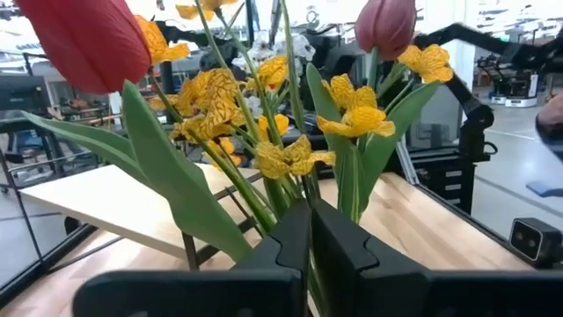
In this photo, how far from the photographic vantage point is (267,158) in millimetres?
111

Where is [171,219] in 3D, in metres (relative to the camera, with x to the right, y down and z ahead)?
(-0.115, 0.059, 0.289)

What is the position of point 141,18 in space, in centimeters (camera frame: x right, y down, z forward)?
(-5.4, -5.4, 10.7)

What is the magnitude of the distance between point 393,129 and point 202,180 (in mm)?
93

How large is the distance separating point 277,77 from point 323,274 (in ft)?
0.322

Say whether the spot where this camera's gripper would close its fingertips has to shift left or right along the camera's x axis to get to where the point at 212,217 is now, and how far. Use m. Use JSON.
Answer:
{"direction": "left", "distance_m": 0.040}

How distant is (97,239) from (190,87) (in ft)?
1.922

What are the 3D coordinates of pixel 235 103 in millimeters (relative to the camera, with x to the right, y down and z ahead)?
(-18, -22, 106)

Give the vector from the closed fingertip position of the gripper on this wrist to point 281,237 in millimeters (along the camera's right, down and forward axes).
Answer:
(-11, 0, -37)

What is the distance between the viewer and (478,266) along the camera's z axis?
1.284 feet

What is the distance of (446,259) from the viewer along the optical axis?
411 mm

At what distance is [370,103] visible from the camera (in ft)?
0.537

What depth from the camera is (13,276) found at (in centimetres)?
44.8

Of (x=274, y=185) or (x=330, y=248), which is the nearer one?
(x=330, y=248)

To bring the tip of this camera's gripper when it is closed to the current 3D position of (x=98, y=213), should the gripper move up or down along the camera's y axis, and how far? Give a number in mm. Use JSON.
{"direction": "down", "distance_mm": 40}

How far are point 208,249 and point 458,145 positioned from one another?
34.08 inches

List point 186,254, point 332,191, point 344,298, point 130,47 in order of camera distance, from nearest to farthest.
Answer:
point 344,298, point 130,47, point 186,254, point 332,191

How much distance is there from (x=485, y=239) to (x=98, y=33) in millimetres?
557

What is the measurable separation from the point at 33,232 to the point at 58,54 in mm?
581

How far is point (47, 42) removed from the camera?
0.086m

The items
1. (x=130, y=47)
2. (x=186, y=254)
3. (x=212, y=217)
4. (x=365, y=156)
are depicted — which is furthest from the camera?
(x=186, y=254)

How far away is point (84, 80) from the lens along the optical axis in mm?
93

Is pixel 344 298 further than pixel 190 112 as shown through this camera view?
No

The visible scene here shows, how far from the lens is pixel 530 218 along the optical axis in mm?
405

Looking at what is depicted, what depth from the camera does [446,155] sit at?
852 millimetres

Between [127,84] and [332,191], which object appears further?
[332,191]

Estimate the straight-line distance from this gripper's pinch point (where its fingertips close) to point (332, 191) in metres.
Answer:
0.572
